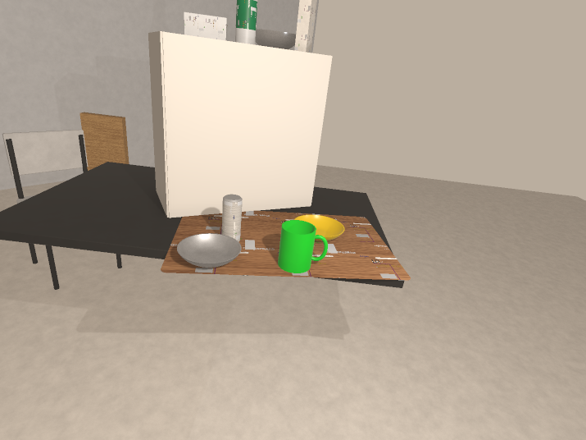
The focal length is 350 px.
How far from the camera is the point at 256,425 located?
146.6cm

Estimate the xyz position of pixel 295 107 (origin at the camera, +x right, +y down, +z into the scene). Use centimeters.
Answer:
(0.8, -36.6, 115.8)

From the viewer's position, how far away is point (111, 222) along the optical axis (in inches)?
41.15

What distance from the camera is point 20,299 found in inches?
78.99

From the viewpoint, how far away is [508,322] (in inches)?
91.64

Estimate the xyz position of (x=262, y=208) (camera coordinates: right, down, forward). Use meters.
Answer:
(-0.108, -0.042, 1.256)

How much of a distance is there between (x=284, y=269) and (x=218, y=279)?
1603mm

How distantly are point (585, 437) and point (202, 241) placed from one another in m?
1.934

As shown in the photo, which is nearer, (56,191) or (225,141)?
(225,141)

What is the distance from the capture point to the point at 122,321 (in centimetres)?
193.6

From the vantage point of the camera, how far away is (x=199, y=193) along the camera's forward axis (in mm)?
1128

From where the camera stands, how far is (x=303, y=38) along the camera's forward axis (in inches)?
43.87

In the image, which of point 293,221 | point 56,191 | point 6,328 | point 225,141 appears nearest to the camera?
point 293,221

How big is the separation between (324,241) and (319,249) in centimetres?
13.6

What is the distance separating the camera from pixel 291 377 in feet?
5.629

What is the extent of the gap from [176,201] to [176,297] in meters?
1.250

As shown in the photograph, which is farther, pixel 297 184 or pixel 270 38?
pixel 297 184
